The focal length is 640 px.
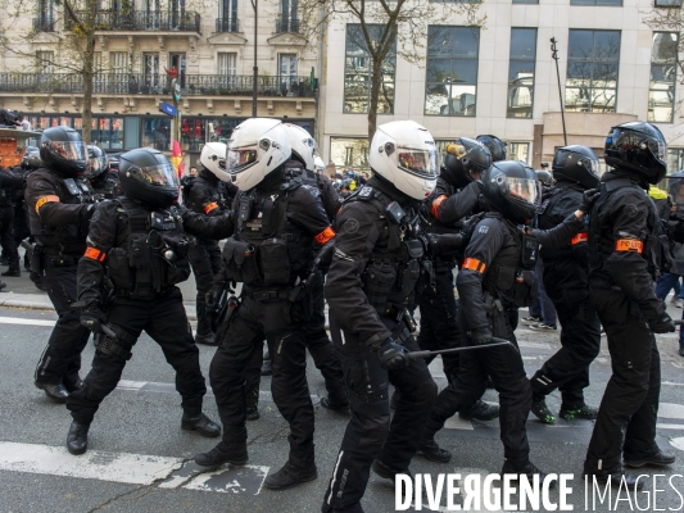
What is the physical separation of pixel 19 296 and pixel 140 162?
5553mm

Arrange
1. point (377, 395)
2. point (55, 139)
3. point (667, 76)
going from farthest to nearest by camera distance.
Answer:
point (667, 76)
point (55, 139)
point (377, 395)

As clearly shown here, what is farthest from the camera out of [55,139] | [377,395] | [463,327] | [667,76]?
[667,76]

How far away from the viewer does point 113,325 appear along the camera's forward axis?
4235 mm

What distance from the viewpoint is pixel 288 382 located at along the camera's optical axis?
3767mm

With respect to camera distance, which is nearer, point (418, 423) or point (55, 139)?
point (418, 423)

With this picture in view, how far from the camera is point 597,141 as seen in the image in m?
27.2

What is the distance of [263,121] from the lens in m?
3.99

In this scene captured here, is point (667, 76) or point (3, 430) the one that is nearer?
point (3, 430)

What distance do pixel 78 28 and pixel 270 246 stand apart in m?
14.2

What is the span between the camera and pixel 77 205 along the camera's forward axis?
194 inches

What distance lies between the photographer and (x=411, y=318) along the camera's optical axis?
3.66 metres

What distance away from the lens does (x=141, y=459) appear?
4.02 metres

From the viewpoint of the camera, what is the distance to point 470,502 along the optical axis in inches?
143

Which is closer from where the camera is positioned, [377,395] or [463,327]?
[377,395]

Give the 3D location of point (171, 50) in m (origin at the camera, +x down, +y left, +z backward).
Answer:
(-9.88, 8.18, -30.84)

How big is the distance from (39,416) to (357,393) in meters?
2.70

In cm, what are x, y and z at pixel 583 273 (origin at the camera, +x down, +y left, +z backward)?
(13, -186, -496)

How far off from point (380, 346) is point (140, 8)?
3216cm

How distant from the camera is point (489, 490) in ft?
12.3

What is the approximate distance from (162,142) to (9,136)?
17237 mm

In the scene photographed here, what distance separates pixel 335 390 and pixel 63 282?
7.62ft

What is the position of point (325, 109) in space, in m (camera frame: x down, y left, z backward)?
(-6.59, 0.75, -28.81)
